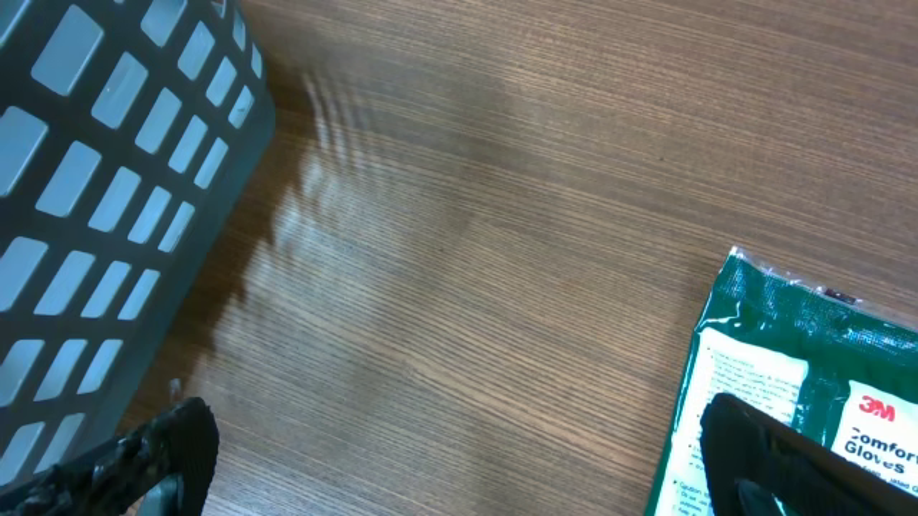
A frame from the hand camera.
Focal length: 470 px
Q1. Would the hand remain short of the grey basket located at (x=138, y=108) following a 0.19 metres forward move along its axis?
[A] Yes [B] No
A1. B

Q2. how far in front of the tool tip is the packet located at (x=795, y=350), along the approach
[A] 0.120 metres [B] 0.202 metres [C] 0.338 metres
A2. A

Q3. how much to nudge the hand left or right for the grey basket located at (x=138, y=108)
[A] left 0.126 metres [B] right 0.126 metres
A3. A

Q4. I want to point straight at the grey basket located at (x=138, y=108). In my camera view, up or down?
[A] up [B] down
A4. A

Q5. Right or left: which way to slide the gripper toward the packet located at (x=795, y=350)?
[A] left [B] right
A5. B

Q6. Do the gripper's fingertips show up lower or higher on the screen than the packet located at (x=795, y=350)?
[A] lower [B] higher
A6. A

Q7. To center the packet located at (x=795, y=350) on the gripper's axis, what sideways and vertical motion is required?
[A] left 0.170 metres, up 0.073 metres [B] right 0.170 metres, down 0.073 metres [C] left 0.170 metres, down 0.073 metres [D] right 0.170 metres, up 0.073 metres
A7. B

